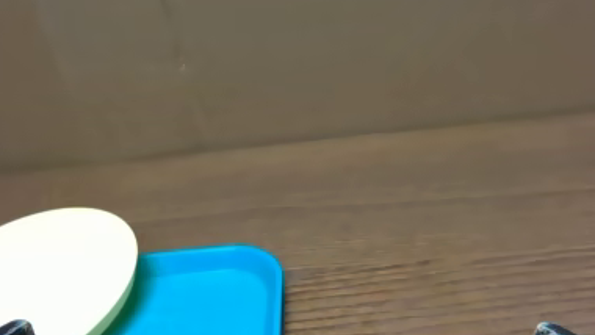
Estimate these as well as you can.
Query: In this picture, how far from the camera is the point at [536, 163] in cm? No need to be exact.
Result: about 50 cm
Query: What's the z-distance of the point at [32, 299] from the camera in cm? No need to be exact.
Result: about 40 cm
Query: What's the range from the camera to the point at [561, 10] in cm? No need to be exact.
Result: about 54 cm
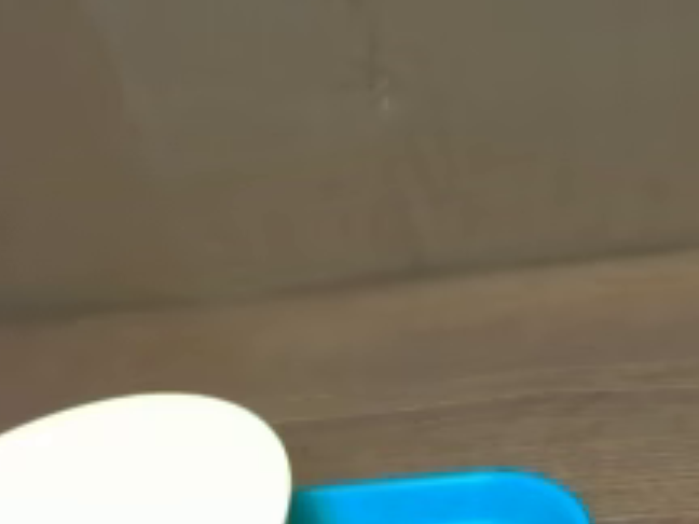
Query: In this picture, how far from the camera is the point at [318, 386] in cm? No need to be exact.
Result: about 56 cm
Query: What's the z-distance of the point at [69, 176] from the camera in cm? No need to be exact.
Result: about 70 cm
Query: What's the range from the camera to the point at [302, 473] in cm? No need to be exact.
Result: about 48 cm
